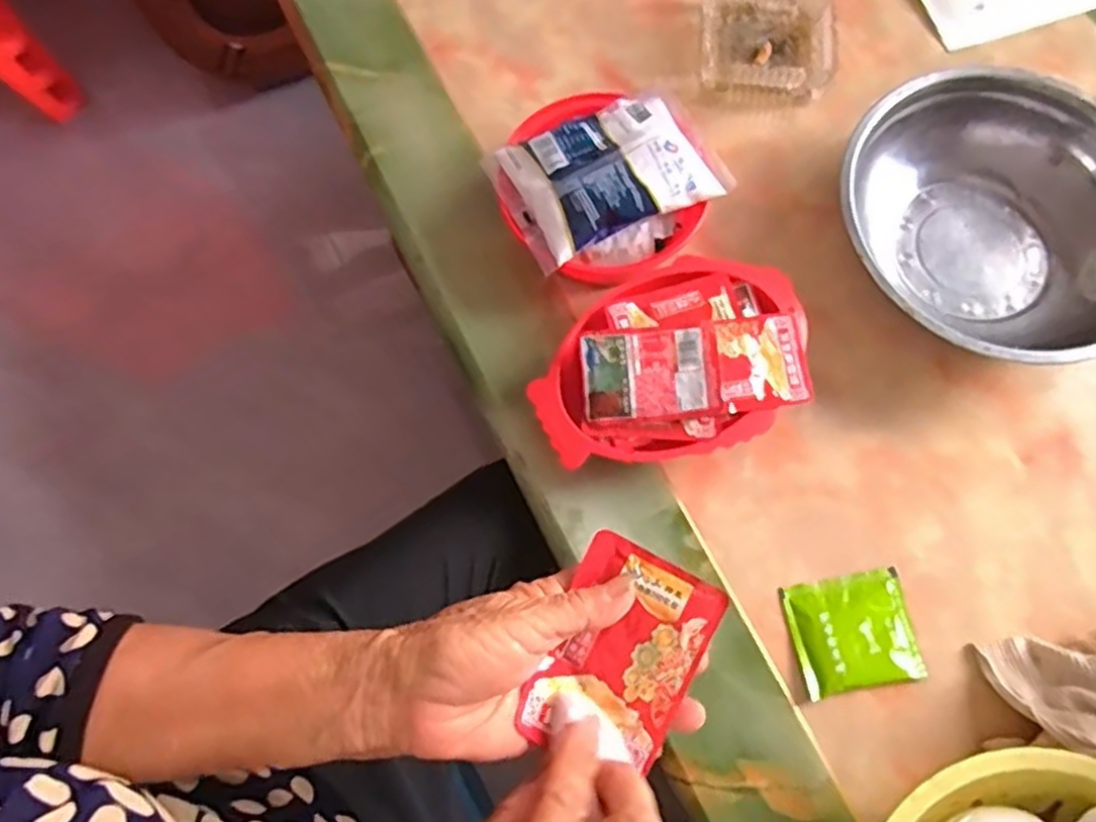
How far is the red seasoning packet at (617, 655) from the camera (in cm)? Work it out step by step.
Opposite edges: (625, 537), (533, 745)
Physical span ≈ 10.4 cm
Span in the image = sqrt((625 - 533)^2 + (745 - 537)^2) = 227 px
Focal length ≈ 750 px
Distance from the camera = focal length * physical span / span in the image = 750 * 10.4 / 227 = 34.4 cm
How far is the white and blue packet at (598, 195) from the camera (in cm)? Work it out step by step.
Opposite edges: (509, 217), (693, 134)
Physical span ≈ 15.9 cm
Span in the image = sqrt((693 - 509)^2 + (217 - 134)^2) = 202 px
Distance from the camera = focal length * physical span / span in the image = 750 * 15.9 / 202 = 59.0 cm
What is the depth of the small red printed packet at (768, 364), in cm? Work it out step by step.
Opposite edges: (762, 315), (775, 406)
Physical span ≈ 6.8 cm
Span in the image = sqrt((775 - 762)^2 + (406 - 315)^2) = 92 px
Distance from the camera = focal length * physical span / span in the image = 750 * 6.8 / 92 = 55.4 cm
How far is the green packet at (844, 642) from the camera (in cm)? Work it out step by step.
Opposite edges: (792, 647), (911, 622)
Physical span ≈ 8.7 cm
Span in the image = sqrt((911 - 792)^2 + (647 - 622)^2) = 122 px
Distance from the camera = focal length * physical span / span in the image = 750 * 8.7 / 122 = 53.5 cm
